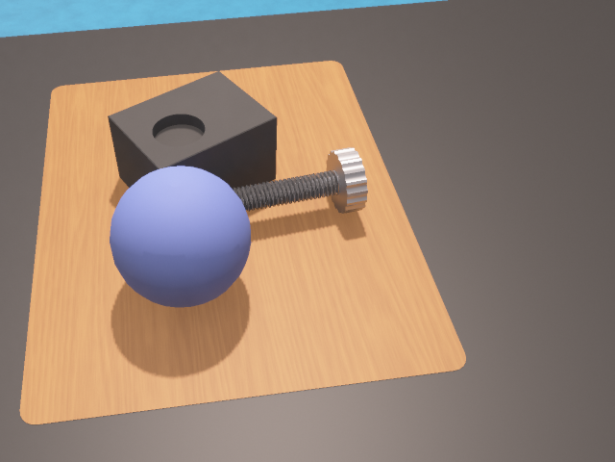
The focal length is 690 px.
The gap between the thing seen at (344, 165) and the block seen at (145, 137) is 0.9 cm.
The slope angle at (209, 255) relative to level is 63°.
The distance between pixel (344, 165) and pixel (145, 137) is 11.7 cm.
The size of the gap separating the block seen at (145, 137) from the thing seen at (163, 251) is 0.5 cm.
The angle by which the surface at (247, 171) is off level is 90°.
